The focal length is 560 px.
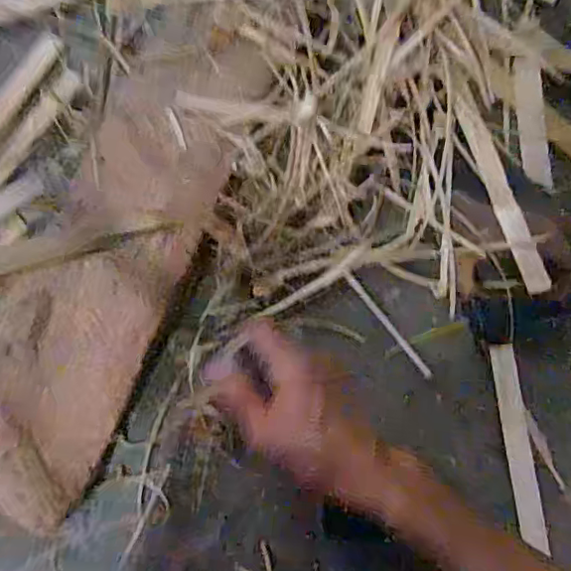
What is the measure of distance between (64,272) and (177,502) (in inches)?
8.51

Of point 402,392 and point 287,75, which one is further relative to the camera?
point 402,392

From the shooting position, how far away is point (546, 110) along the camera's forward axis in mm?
503

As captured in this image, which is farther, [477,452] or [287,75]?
[477,452]

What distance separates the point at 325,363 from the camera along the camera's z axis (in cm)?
51.9

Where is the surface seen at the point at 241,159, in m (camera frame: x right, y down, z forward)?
(-0.037, -0.108, 0.470)

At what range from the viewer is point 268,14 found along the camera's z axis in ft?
1.517

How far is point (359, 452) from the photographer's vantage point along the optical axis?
512 mm

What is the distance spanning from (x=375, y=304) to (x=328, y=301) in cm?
4.4

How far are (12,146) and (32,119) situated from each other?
30 millimetres

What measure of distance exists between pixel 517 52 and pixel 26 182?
479 millimetres

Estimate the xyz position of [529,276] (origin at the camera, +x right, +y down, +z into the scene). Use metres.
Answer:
(0.213, -0.009, 0.485)

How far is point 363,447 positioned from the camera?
51.3 centimetres

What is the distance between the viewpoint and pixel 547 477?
1.690 ft

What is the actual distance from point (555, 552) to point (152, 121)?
0.509 metres

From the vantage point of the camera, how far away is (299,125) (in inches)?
18.34

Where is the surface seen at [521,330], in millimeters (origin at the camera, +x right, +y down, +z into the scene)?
(211, 38, 503)

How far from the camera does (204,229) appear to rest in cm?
47.3

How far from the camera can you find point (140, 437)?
50.5 cm

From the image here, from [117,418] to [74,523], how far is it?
0.088 metres

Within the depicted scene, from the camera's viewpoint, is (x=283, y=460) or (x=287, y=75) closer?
(x=287, y=75)
